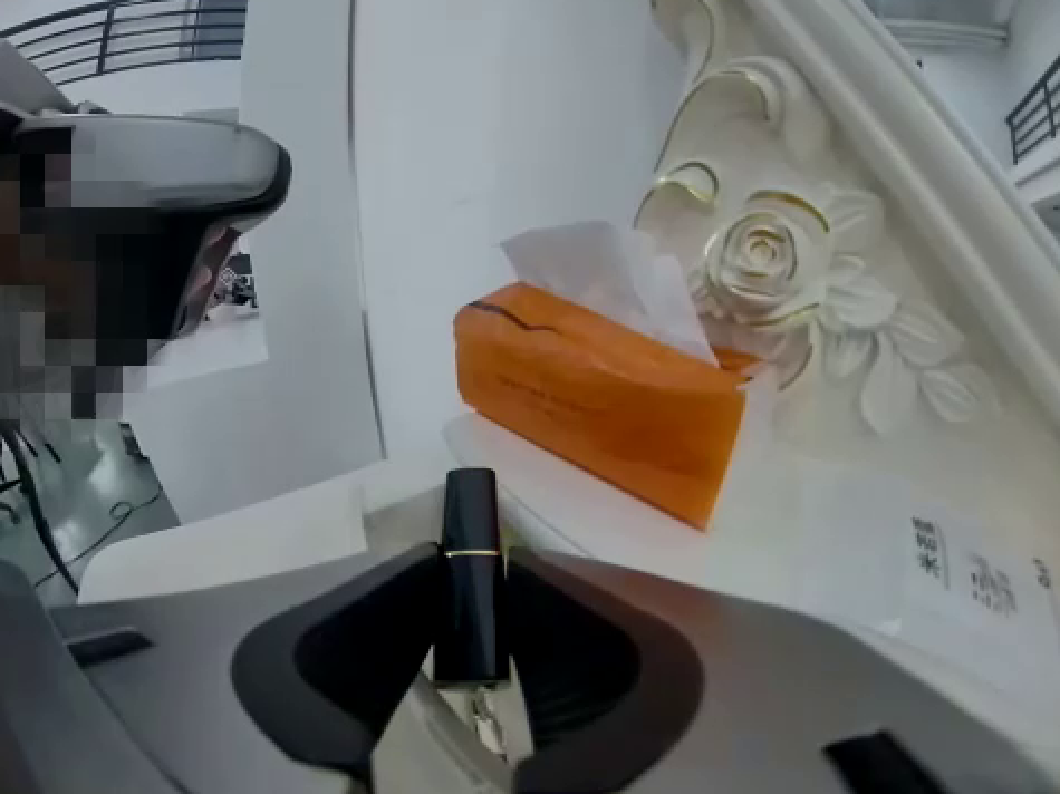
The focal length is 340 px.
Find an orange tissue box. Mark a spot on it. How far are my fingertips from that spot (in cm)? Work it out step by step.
Where the fingertips would meet: at (461, 532), depth ≈ 10.7 cm
Orange tissue box: at (608, 398), depth ≈ 12.7 cm
Forward = object depth - fingertip depth = 12.7 - 10.7 = 2.0 cm
Right of the fingertips ≈ 5.6 cm
Down from the fingertips ≈ -4.4 cm
Straight-line distance = sqrt(forward^2 + right^2 + down^2) = sqrt(2.0^2 + 5.6^2 + (-4.4)^2) = 7.4 cm
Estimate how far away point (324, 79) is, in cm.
56.2
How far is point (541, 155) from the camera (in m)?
0.260
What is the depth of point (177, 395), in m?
0.636
